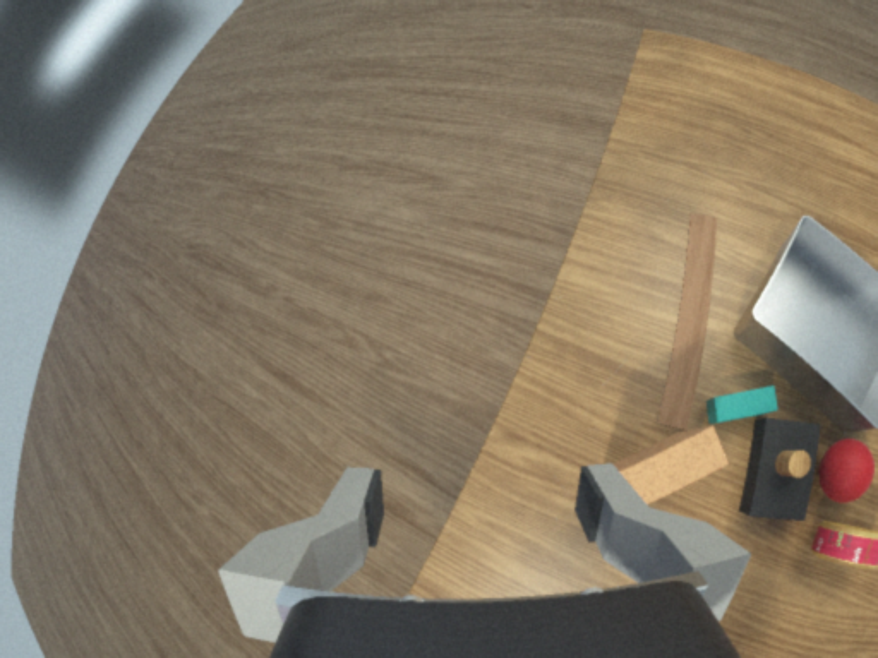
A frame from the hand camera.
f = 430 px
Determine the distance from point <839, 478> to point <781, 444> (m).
0.077m
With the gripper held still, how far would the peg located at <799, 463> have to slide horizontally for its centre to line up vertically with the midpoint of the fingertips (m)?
0.236m
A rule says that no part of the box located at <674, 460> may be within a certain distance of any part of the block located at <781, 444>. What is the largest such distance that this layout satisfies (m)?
0.070m
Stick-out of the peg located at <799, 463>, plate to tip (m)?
0.034m
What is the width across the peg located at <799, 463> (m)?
0.025m
